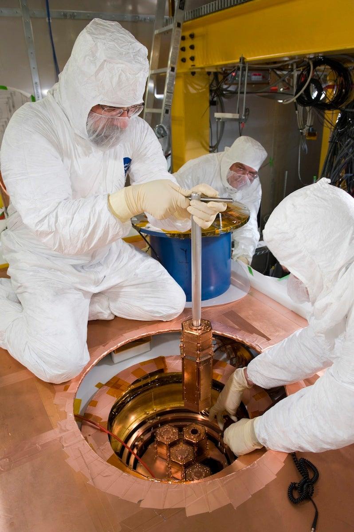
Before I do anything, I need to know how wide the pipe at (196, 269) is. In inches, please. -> To grasp the pipe at (196, 269), the gripper must open about 1 inch.
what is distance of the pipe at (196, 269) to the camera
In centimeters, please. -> Seen from the camera, the pipe at (196, 269) lies at a depth of 136 centimeters.
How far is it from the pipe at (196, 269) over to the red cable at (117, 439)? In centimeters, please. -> Between the pipe at (196, 269) and the red cable at (117, 439), the distance is 59 centimeters.
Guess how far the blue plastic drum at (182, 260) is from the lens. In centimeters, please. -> The estimated depth of the blue plastic drum at (182, 260) from the camera is 197 centimeters.
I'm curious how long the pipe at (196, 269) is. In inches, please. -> Taking its longest dimension, the pipe at (196, 269) measures about 14 inches.
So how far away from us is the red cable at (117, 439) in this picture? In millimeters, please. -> The camera sees the red cable at (117, 439) at a depth of 1551 millimeters.
